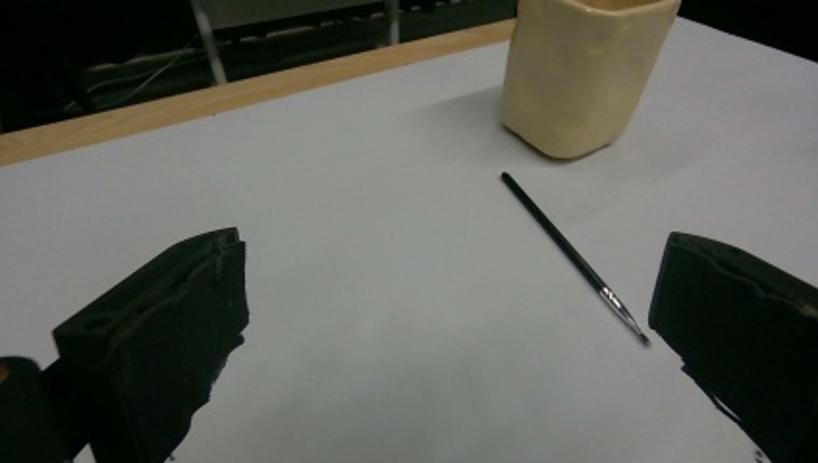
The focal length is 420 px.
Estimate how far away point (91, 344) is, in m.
0.054
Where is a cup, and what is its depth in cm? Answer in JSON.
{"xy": [583, 74], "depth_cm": 26.9}
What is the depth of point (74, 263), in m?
0.247
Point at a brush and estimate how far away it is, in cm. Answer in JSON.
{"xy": [568, 253], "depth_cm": 25.7}
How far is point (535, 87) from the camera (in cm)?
30.2
